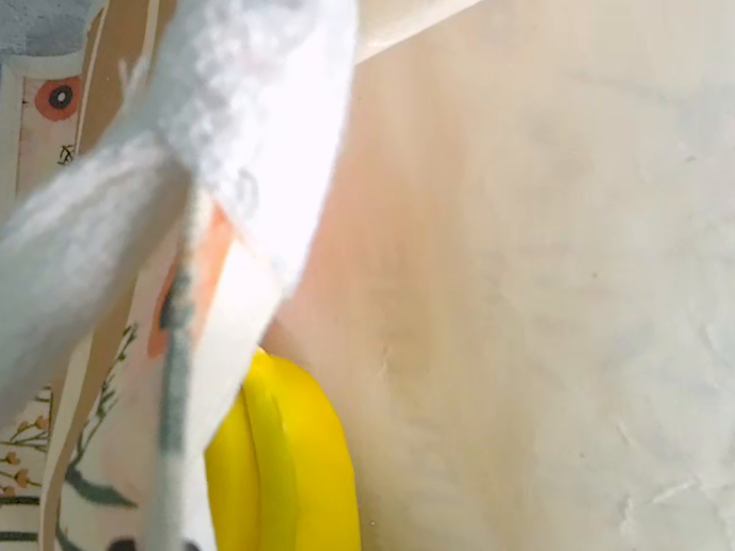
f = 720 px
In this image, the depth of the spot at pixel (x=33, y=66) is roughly 31.8 cm.
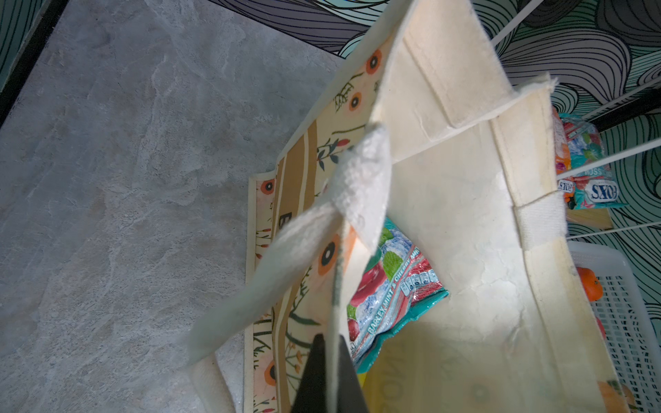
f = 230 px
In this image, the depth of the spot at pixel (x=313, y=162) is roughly 16.4 cm.
